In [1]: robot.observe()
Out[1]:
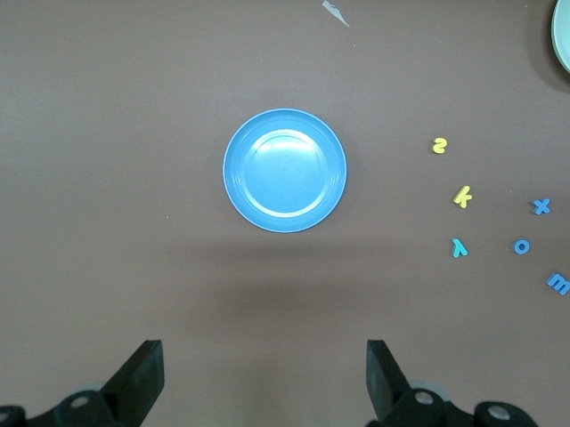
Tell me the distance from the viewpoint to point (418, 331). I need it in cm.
Point (418, 331) sits about 61.3cm away.
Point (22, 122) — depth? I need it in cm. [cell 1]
I'd estimate 56.9cm.
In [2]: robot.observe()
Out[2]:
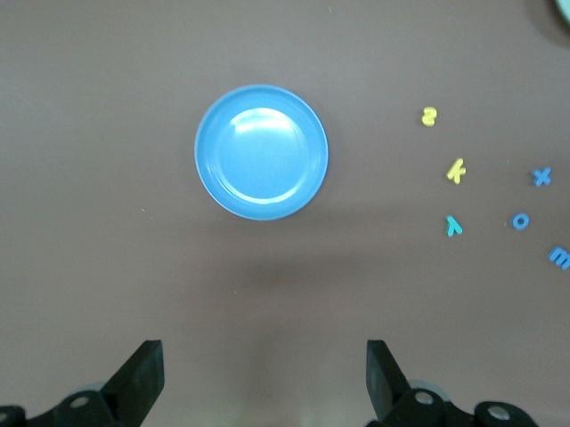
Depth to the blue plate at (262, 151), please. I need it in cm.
Close to 52.5cm.
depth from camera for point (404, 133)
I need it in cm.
About 52.3cm from the camera.
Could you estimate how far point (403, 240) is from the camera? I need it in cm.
I'd say 56.0cm.
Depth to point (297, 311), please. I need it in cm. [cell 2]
Somewhere near 59.1cm.
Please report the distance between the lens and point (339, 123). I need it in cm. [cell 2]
52.1cm from the camera.
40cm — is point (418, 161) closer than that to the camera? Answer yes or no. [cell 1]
No
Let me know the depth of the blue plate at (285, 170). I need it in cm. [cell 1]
56.7cm from the camera.
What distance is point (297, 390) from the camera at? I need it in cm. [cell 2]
The depth is 62.6cm.
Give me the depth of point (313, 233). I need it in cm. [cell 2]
It's roughly 56.0cm from the lens.
